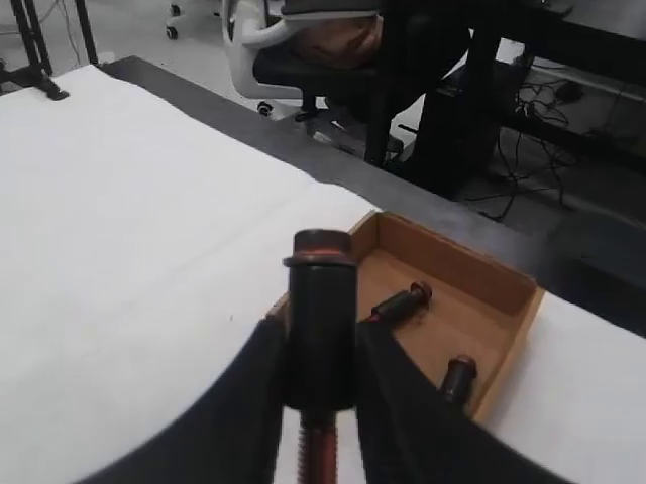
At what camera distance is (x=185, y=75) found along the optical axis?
2.321 m

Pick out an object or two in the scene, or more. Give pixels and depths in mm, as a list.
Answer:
- cardboard box (506, 295): 407 mm

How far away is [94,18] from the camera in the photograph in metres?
2.794

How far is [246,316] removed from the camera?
0.398 metres

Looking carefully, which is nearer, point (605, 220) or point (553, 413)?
point (553, 413)

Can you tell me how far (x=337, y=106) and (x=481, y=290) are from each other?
1455 mm

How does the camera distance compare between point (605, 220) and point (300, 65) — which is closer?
point (605, 220)

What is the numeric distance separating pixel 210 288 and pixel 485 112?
56.32 inches

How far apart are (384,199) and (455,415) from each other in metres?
0.457

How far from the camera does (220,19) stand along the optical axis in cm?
289.1

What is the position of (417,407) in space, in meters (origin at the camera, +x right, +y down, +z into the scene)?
(0.015, 0.030, 0.080)

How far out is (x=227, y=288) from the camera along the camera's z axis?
41.9cm

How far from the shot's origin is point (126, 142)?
57.9 centimetres

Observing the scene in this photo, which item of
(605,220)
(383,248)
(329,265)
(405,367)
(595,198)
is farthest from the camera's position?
(595,198)

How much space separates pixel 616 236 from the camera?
980 millimetres

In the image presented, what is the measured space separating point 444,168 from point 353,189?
3.854 feet

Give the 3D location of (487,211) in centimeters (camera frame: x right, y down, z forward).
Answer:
(54.7, -3.0, 166.9)

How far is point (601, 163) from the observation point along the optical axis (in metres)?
1.930
